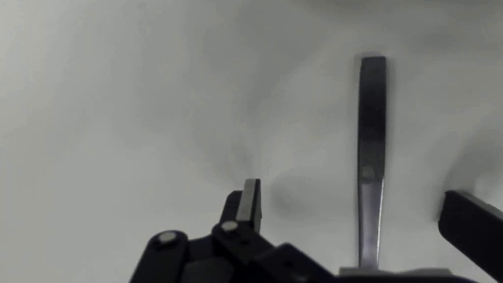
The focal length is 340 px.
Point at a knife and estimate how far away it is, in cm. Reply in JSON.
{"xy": [371, 159], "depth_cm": 14.8}
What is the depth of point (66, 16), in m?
0.154
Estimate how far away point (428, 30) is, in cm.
12.9
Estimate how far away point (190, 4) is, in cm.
14.2
